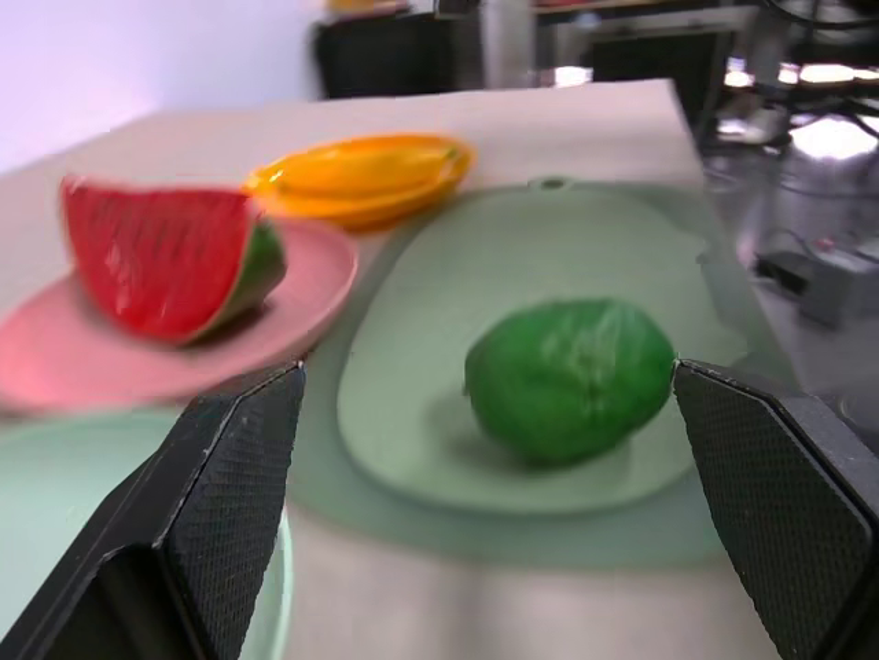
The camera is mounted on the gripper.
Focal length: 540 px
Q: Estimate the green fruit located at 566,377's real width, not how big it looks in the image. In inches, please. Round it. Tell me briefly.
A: Around 3 inches across.
